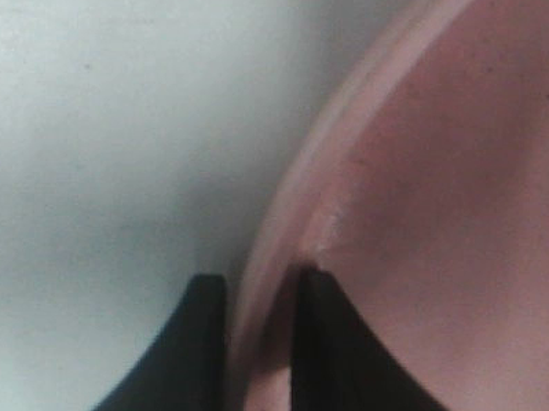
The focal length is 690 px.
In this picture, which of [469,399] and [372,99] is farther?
[469,399]

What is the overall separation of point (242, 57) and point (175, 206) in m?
0.027

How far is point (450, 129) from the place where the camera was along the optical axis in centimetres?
10.7

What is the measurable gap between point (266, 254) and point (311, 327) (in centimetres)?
1.7

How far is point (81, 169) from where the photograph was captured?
0.108 m

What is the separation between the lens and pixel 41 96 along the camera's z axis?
0.102 metres

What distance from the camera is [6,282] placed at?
11.3 cm

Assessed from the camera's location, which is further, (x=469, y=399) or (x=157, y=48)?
(x=469, y=399)

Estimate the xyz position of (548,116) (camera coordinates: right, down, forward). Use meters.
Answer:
(0.043, -0.014, 0.108)

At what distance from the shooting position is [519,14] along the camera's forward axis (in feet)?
0.336

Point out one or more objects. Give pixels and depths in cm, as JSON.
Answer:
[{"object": "flat pink plate", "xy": [502, 186], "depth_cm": 11.2}]

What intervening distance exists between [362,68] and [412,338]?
1.85 inches

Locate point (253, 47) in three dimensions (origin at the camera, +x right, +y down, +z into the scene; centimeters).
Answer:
(-0.3, -2.4, 10.4)

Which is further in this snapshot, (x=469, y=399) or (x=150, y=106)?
(x=469, y=399)

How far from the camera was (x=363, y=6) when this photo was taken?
0.105 metres

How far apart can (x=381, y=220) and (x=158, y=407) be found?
4.9 cm

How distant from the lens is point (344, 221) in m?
0.110

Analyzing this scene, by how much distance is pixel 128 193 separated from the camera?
110 mm
